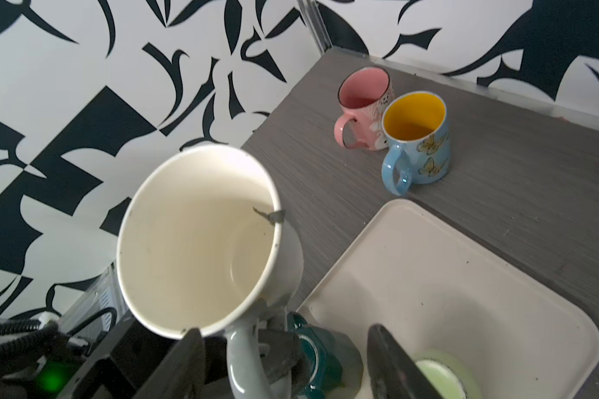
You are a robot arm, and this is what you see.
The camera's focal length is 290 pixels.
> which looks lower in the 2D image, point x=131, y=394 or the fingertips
point x=131, y=394
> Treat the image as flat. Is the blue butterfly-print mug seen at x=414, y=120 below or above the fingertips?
above
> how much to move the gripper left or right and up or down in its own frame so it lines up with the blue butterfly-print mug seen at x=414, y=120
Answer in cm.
right 18.9; down 4.4
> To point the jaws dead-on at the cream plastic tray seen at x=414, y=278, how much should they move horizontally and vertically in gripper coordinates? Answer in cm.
right 17.5; down 21.9
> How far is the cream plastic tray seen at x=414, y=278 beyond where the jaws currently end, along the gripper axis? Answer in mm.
242
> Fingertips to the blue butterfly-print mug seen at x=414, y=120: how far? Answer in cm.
41.8
